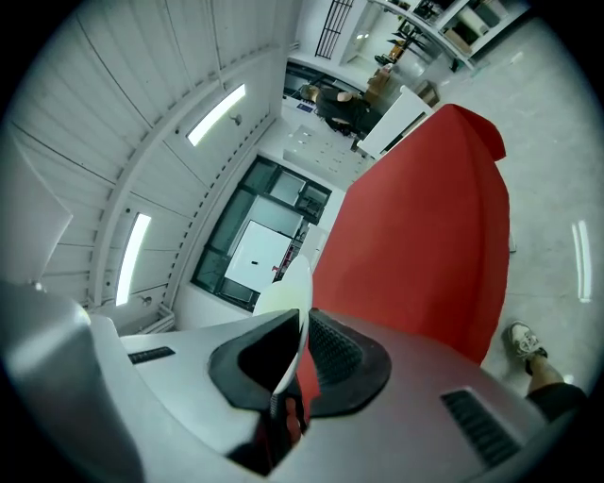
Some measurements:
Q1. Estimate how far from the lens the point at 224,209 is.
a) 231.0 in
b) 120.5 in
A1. b

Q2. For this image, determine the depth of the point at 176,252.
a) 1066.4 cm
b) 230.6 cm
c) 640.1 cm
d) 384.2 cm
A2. b

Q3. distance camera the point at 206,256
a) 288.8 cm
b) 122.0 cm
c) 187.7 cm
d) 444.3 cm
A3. a

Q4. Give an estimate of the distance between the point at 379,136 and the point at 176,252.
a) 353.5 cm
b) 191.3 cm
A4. a

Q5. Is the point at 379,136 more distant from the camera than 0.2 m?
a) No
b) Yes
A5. b

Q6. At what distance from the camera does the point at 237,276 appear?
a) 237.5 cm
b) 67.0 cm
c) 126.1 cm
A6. a

